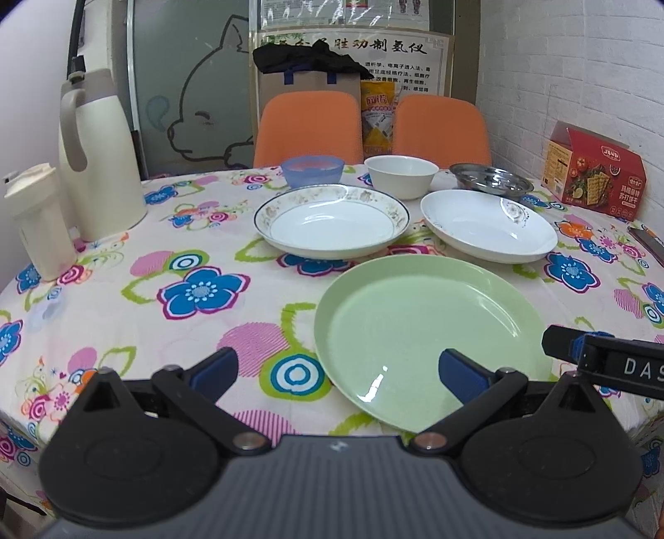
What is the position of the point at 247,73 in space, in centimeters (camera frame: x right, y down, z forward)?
(-46.9, -99.7, 123.2)

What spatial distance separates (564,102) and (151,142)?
193.0cm

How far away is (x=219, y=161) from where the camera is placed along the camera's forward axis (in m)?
1.50

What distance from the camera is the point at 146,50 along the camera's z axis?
1.07m

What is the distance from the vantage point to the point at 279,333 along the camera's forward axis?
23.4 cm

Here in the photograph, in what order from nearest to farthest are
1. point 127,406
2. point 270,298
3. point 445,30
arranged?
1. point 127,406
2. point 270,298
3. point 445,30

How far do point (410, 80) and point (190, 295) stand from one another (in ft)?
4.75

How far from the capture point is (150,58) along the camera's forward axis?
110.5 centimetres

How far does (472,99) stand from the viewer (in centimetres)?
128.0

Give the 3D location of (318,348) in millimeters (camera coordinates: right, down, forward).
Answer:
(-16, 48, 200)

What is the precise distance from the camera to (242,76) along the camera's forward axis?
124.2 centimetres

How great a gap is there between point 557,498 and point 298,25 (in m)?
1.62

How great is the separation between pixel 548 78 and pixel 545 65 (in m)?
0.05

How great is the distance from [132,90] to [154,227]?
5.064ft

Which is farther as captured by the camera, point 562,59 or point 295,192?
point 562,59

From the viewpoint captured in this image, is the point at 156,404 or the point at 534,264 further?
the point at 534,264

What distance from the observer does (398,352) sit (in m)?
0.22

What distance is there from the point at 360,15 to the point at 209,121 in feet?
3.05

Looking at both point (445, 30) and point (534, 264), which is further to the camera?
point (445, 30)

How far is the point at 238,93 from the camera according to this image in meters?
1.29

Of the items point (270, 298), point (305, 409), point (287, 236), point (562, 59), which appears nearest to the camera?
point (305, 409)

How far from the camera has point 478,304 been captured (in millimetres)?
261

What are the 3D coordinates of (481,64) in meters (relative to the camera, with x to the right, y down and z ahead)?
(0.674, -1.032, 1.133)
